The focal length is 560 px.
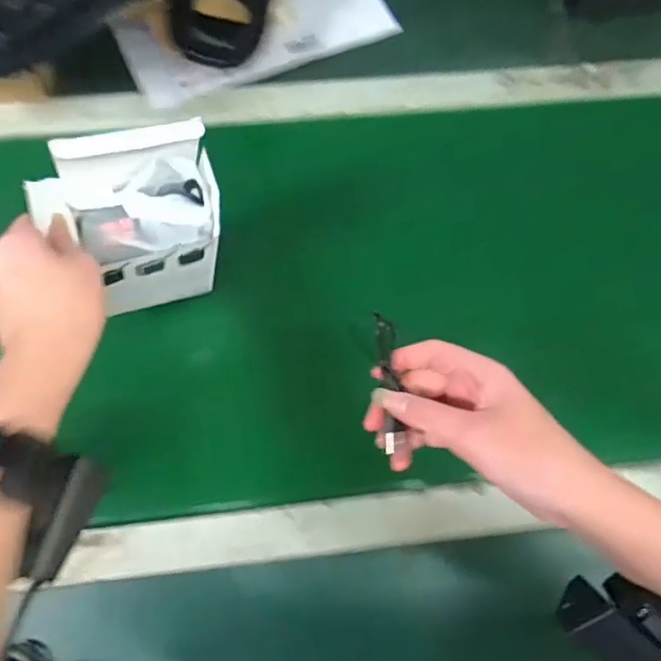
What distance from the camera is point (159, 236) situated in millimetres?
411

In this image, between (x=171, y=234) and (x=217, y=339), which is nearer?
(x=171, y=234)

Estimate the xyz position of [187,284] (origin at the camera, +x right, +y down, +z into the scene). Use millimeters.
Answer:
(-126, -41, 491)

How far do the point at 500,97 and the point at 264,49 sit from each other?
274 millimetres

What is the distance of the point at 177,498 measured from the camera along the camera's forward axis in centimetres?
56.1

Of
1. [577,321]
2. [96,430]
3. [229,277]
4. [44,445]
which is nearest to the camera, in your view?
[44,445]

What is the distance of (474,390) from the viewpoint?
0.316 meters

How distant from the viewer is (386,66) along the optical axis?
0.655 metres

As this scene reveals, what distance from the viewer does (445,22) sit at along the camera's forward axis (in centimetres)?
65.9

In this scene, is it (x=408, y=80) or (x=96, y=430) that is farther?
(x=408, y=80)

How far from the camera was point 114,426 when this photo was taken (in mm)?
553

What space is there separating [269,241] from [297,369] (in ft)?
0.462

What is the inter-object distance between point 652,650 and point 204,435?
0.423m

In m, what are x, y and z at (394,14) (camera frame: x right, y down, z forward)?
(0.074, -0.367, 0.657)

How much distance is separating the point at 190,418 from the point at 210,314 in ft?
0.368

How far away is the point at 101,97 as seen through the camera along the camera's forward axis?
594mm

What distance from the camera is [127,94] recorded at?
603 mm

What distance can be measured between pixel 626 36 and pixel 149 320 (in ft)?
2.232

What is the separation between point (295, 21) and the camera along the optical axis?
2.102 ft

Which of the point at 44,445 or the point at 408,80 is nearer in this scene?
the point at 44,445

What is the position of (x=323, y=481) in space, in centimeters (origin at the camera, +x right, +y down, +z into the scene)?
(-0.8, 15.8, 58.5)

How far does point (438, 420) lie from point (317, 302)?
1.065 feet

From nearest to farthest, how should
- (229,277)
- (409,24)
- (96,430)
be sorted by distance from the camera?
(96,430)
(229,277)
(409,24)
